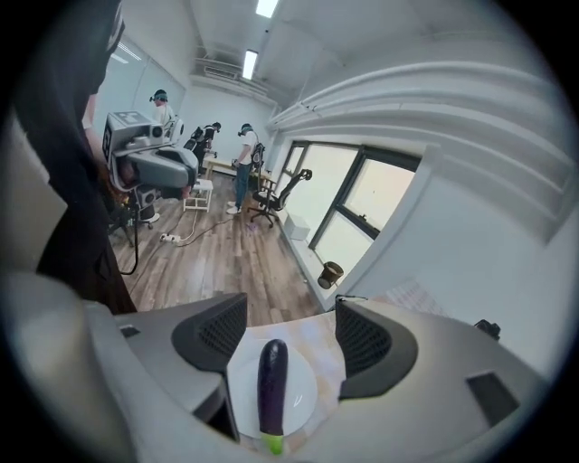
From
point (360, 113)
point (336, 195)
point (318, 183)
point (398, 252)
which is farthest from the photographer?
point (318, 183)

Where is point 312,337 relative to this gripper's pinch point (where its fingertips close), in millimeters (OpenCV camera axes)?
(53, 176, 128)

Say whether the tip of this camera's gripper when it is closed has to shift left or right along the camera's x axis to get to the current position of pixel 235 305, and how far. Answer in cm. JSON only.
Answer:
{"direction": "left", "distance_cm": 2.8}

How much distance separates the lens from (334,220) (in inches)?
78.02

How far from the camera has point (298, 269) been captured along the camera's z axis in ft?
6.108

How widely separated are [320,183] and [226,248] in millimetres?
1890

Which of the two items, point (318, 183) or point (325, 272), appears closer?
point (325, 272)

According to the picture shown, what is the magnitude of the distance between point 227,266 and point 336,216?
62.81 inches

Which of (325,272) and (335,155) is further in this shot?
(335,155)

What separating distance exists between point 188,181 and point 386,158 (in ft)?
5.965

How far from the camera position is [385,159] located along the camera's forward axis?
127.8 cm

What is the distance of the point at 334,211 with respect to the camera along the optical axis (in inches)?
76.80

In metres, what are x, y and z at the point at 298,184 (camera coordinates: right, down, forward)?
(0.197, -0.980, 3.053)

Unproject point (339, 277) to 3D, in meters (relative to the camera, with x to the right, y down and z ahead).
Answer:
(0.579, 0.588, 1.496)

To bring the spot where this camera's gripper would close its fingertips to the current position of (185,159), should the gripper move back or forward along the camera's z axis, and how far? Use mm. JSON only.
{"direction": "forward", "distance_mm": 43}

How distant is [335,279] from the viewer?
152.6 cm

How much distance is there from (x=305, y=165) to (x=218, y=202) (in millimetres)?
2062

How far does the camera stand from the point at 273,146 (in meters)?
4.170

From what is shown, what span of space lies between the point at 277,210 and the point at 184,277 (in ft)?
5.961

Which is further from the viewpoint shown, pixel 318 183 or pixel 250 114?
pixel 250 114

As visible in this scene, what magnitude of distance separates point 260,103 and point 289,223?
4042 mm

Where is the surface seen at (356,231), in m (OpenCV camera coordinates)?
(0.832, 0.047, 1.605)

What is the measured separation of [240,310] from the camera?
80mm

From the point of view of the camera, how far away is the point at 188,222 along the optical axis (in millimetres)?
1696

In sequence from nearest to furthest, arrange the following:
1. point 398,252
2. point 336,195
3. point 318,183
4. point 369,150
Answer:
point 398,252 → point 369,150 → point 336,195 → point 318,183

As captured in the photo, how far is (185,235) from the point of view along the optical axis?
1.465m

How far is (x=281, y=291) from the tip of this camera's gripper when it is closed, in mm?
1465
